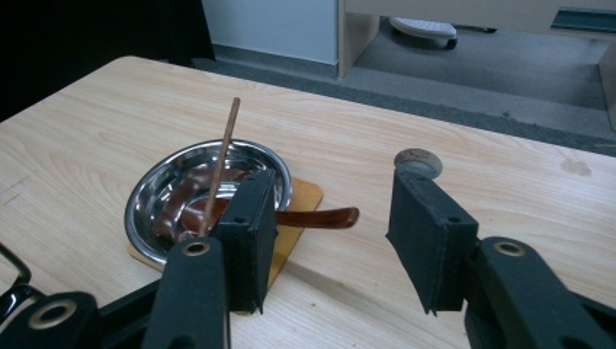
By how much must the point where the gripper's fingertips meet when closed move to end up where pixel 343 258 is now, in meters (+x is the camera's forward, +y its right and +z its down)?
(0.154, 0.022, 0.064)

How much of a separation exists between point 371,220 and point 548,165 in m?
0.200

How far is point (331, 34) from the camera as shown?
57.84 inches

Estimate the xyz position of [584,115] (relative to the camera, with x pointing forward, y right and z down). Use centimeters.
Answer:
(128.0, 113.6, -24.0)

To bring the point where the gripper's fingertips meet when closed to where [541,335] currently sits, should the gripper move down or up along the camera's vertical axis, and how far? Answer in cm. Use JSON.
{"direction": "down", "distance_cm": 1.8}

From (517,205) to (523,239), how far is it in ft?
0.123

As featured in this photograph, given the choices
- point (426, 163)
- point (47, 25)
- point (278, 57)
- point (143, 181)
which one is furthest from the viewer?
point (278, 57)

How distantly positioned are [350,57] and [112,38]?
108.4cm

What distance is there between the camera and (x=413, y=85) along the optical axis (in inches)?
59.64

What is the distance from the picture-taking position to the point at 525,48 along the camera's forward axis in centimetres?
168.1

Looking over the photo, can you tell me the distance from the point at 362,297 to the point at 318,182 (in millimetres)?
125

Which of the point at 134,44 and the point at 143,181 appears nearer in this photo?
the point at 143,181

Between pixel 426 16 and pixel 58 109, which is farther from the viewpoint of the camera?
pixel 426 16

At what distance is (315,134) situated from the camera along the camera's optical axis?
381 mm

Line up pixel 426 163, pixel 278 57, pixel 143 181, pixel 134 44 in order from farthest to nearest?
pixel 278 57, pixel 134 44, pixel 426 163, pixel 143 181

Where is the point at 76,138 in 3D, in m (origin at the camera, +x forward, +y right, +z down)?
(0.408, -0.301, -0.046)

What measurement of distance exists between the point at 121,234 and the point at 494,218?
346 millimetres

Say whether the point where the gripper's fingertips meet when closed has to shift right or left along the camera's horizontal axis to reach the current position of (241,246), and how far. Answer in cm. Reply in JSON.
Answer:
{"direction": "left", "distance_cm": 2.4}

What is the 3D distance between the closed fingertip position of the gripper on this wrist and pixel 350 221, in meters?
0.079

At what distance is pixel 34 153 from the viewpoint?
392 millimetres

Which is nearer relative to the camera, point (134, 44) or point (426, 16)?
point (426, 16)

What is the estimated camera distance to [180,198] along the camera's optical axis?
0.292 meters

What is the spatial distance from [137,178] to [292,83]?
4.383 feet

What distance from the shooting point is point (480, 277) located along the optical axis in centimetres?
6.6

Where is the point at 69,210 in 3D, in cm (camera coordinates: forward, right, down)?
(32.3, -24.6, 3.7)

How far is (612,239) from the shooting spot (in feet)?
0.857

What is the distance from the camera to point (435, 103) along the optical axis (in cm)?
140.0
